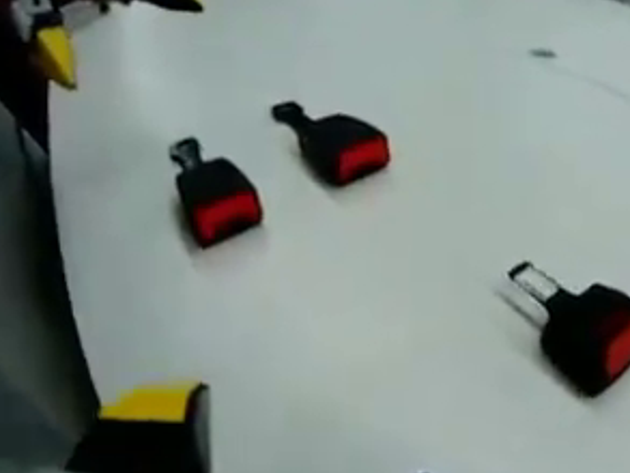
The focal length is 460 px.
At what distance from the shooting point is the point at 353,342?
0.771 feet

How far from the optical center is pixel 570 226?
27.6cm

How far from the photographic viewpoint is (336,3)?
30.86 inches

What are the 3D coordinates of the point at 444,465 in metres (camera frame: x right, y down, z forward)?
(0.051, 0.103, 0.178)

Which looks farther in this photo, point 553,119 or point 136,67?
point 136,67

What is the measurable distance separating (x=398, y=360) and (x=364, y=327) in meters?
0.028

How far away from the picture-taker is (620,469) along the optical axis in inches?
6.02

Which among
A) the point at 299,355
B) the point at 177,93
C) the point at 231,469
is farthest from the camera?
the point at 177,93

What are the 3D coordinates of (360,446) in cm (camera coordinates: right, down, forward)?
(1.6, 9.6, 19.1)

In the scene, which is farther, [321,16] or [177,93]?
[321,16]

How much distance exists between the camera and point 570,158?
33.7 centimetres

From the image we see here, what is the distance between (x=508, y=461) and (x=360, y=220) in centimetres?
18.4

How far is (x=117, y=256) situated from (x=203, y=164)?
9.4 cm

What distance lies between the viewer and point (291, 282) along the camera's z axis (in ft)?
0.894

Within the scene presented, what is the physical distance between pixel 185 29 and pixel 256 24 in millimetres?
144

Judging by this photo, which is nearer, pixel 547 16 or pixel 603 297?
pixel 603 297

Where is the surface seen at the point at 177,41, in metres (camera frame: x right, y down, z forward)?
(-0.245, -0.312, 0.689)

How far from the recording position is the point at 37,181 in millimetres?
403

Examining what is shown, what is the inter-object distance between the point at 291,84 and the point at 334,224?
0.820ft

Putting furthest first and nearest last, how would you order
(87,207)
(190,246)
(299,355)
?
(87,207), (190,246), (299,355)

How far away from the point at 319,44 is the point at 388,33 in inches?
4.16

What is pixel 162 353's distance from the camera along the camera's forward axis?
242 millimetres

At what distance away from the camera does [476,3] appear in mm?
753
